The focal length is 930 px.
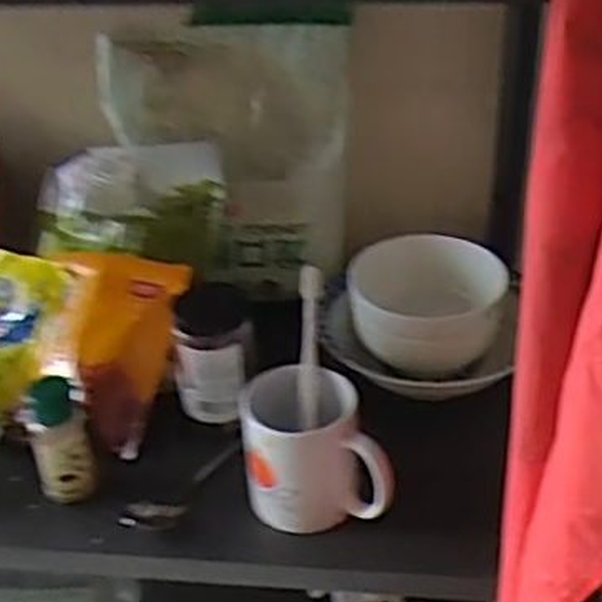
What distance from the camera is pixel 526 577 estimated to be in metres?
0.533

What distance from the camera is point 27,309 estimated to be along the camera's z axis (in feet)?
2.729

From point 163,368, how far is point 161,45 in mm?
297

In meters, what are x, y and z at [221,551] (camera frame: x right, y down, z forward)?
(-0.059, 0.187, 0.697)

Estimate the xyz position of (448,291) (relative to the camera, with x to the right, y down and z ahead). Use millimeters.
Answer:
(137, -9, 863)

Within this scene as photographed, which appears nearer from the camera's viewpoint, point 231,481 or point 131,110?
point 231,481

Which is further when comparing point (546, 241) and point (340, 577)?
point (340, 577)

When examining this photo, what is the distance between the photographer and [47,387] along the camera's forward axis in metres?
0.697

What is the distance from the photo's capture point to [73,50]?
0.942m

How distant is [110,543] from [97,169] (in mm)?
354

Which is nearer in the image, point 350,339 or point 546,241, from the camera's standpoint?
point 546,241

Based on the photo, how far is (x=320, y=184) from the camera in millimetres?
918

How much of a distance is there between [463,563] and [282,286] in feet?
1.161

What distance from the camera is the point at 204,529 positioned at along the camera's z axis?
70.8 centimetres

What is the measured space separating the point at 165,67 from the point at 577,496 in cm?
56.2

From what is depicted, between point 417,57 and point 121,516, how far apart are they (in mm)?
453

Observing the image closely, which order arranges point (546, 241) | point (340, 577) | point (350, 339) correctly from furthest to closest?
point (350, 339) → point (340, 577) → point (546, 241)

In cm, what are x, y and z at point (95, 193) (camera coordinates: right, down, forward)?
(-19.1, -10.0, 87.2)

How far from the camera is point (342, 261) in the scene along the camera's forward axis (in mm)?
951

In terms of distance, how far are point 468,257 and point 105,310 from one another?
32.6 cm

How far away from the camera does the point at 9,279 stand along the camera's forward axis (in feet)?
2.781

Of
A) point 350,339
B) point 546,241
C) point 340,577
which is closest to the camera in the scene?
point 546,241

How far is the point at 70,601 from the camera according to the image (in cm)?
96.2
